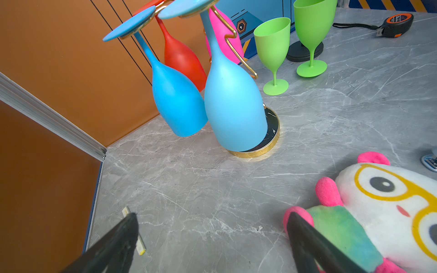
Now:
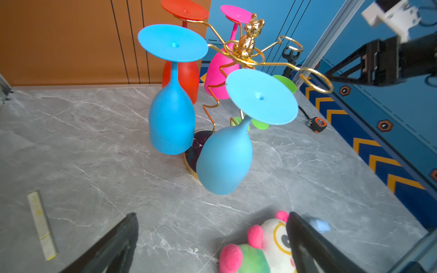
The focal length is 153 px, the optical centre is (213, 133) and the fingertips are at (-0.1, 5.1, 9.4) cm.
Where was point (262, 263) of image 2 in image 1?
[347, 222]
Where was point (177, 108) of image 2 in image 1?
[168, 83]
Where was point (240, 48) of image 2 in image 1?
out of view
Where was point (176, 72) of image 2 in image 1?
[149, 51]
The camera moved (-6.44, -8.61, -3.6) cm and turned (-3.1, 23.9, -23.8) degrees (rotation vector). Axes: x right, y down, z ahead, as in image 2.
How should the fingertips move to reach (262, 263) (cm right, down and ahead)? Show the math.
Same point in image 1: (347, 222)
Lens distortion: small, but non-square pixels can throw off triangulation
Estimated depth ≈ 27.7 cm
Right of the camera ≈ 9.0 cm
Down from the camera ≈ 22.0 cm
From the fingertips = (right, down, depth) - fingertips = (9.0, 22.0, 27.7) - (-0.1, 5.1, 9.4) = (9.1, 16.9, 18.3) cm
Is that point where the fingertips would close? no
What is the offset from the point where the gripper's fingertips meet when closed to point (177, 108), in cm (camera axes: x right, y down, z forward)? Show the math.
Same point in image 1: (168, 83)
Lens distortion: small
With the camera's turn undone = (168, 83) rotated by (3.1, -23.9, 23.8) degrees = (119, 29)
Shift in y = 29 - 108 = -79 px
Pixels from centre = 29 - 133 = -104 px
Depth = (focal length · move down - pixels from centre · move ahead) / shift = (153 · (-8.61) - (-104) · (-3.6)) / (-79) = (-1317.33 - 374.4) / (-79) = -1691.73 / (-79) = 21.4 cm
Right of the camera ≈ -4.9 cm
Down from the camera ≈ -3.3 cm
From the fingertips = (right, down, depth) - fingertips = (-4.9, -3.3, 21.4) - (-0.1, 5.1, 9.4) = (-4.8, -8.4, 12.0) cm
Is that point where the fingertips would close? no
